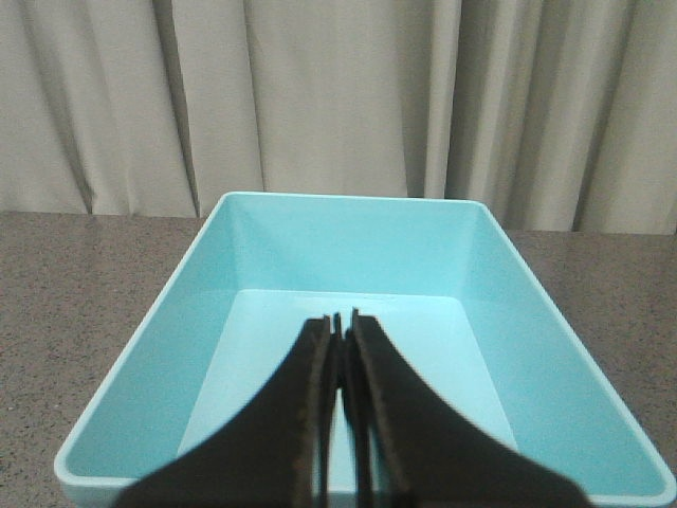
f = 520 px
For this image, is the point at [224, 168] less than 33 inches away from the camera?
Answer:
Yes
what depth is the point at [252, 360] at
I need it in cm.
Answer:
~41.7 centimeters
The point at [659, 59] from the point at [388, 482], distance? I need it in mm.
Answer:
~700 millimeters
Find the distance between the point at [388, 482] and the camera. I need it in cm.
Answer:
~6.4 centimeters
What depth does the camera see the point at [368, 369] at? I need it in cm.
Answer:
~9.3 centimeters
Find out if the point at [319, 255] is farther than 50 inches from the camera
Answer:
No
